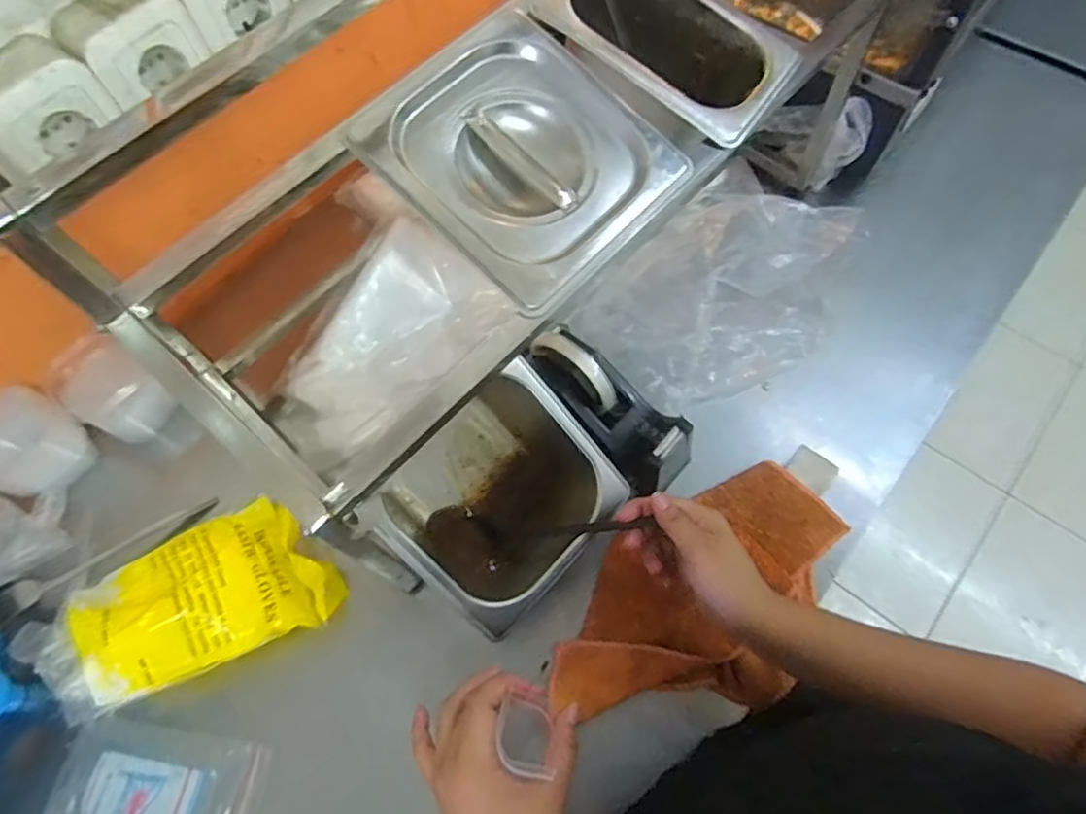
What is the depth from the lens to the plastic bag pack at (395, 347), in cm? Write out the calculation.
Opposite edges: (281, 433), (464, 257)
Real size across the line of sight ≈ 24.7 cm
Size in the image = sqrt((464 - 281)^2 + (433 - 257)^2) = 254 px
Focal length ≈ 640 px
Depth = focal length * real size / size in the image = 640 * 24.7 / 254 = 62.2 cm
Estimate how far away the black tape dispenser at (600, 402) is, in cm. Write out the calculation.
Opposite edges: (557, 327), (676, 477)
Real size across the line of sight ≈ 16.4 cm
Size in the image = sqrt((676 - 557)^2 + (477 - 327)^2) = 191 px
Depth = focal length * real size / size in the image = 640 * 16.4 / 191 = 55.0 cm
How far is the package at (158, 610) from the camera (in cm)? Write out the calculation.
Opposite edges: (16, 658), (303, 533)
Real size across the line of sight ≈ 25.6 cm
Size in the image = sqrt((303 - 16)^2 + (658 - 533)^2) = 313 px
Depth = focal length * real size / size in the image = 640 * 25.6 / 313 = 52.3 cm
